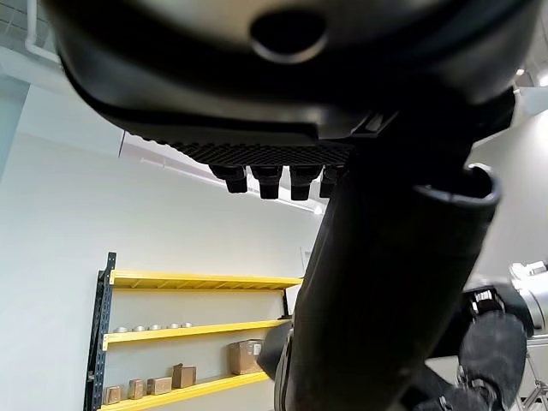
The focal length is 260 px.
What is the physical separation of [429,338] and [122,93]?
0.095 meters

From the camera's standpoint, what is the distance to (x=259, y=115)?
6.1 centimetres

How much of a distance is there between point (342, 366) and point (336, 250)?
3.4 cm

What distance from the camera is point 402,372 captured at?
0.073 metres

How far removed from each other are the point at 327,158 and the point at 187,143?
40mm

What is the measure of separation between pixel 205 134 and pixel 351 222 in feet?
0.139

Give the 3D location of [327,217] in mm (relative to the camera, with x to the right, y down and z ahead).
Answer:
(12, 0, 73)

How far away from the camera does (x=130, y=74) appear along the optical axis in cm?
5.3

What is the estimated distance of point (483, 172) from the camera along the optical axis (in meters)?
0.061

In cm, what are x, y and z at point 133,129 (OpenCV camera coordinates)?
(-3.7, -2.1, 6.3)

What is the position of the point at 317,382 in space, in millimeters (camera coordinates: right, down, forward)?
(9, 50, 79)

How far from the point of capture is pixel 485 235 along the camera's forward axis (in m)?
0.060

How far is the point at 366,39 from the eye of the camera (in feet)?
0.157

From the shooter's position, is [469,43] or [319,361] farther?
[319,361]

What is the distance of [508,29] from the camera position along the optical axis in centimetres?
4.5

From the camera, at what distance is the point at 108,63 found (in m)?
0.052

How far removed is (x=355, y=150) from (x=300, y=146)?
0.051 ft

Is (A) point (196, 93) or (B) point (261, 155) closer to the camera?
(A) point (196, 93)

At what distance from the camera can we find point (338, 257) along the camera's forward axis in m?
0.065
